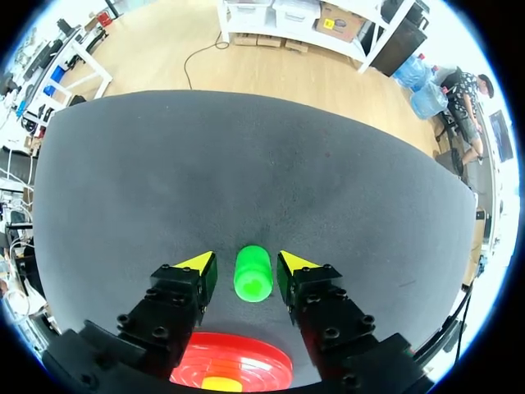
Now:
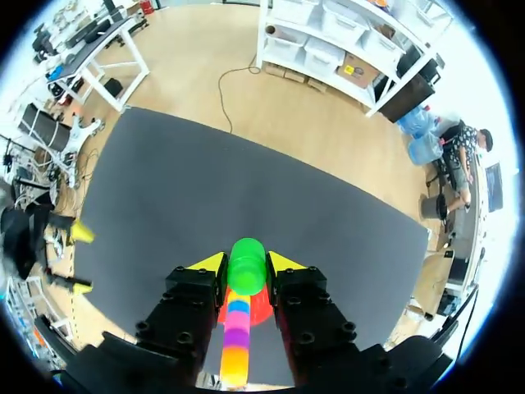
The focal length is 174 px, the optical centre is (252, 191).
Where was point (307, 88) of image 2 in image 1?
[285, 51]
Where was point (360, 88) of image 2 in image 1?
[345, 42]
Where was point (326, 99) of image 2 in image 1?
[309, 60]
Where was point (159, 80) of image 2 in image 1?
[123, 83]
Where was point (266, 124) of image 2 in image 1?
hidden
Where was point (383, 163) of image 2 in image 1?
[390, 122]
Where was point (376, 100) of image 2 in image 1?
[367, 53]
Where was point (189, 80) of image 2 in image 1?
[152, 73]
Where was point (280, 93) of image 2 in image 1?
[255, 61]
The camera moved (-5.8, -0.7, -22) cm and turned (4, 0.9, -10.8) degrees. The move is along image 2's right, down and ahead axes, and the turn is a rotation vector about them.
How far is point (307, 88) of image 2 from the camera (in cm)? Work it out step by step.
In image 1: (285, 51)
Lens distortion: too large to triangulate
Estimated depth ≈ 119.9 cm
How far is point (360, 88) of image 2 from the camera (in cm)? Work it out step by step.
In image 1: (345, 42)
Lens distortion: too large to triangulate
Estimated depth ≈ 105.6 cm
